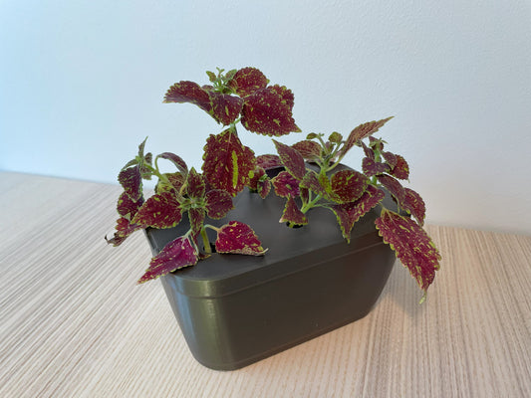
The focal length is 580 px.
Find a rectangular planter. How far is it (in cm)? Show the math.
Position in the image: (274, 285)
Edges: (174, 312), (392, 251)
Span in pixels = √((392 − 174)² + (312 − 251)²) = 226 px
Physical span ≈ 15.8 cm
Depth = focal length × physical span ÷ span in pixels = 580 × 15.8 ÷ 226 = 40.5 cm
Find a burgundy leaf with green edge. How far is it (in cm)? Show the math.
Position in the image: (409, 246)
Edges: (383, 210), (433, 278)
Span in pixels = √((433 − 383)² + (278 − 210)²) = 84 px
Physical span ≈ 5.8 cm
Depth = focal length × physical span ÷ span in pixels = 580 × 5.8 ÷ 84 = 40.0 cm
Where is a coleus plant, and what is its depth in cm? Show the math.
Position in the image: (249, 172)
Edges: (124, 166), (419, 196)
Span in pixels = √((419 − 124)² + (196 − 166)²) = 297 px
Physical span ≈ 20.1 cm
Depth = focal length × physical span ÷ span in pixels = 580 × 20.1 ÷ 297 = 39.3 cm
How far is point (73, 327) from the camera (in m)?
0.48
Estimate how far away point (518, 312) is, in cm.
47.3
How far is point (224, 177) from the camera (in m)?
0.37
